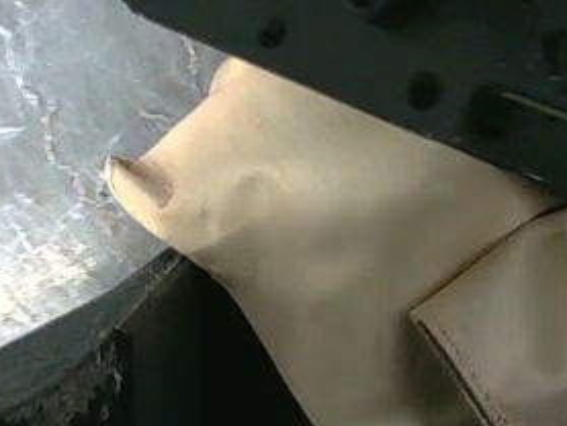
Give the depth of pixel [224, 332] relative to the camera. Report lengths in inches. 5.7 in.
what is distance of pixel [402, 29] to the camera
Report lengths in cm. 7.9 cm.
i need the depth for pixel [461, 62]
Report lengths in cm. 7.4 cm.
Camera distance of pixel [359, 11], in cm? 7.7 cm.
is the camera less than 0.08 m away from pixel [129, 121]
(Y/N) N.
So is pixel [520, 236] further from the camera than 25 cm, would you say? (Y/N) N.
